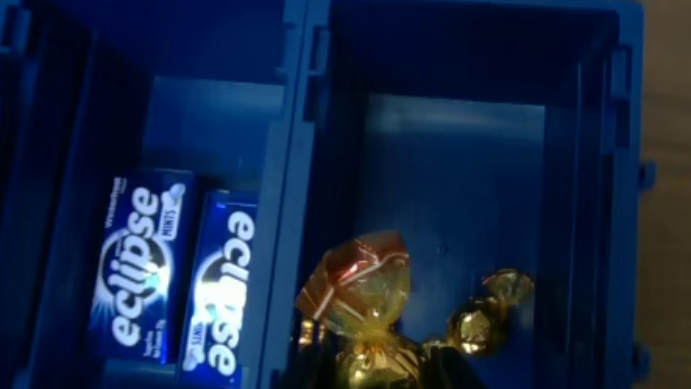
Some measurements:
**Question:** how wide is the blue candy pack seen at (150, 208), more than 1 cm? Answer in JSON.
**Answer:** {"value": true}

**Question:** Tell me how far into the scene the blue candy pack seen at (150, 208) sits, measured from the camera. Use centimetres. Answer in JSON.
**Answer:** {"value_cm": 21}

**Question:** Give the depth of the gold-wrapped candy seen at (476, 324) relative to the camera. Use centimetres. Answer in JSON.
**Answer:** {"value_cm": 20}

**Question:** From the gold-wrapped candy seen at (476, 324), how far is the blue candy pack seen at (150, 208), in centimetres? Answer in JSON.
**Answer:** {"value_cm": 14}

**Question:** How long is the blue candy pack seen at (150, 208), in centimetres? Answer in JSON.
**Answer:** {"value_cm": 7}

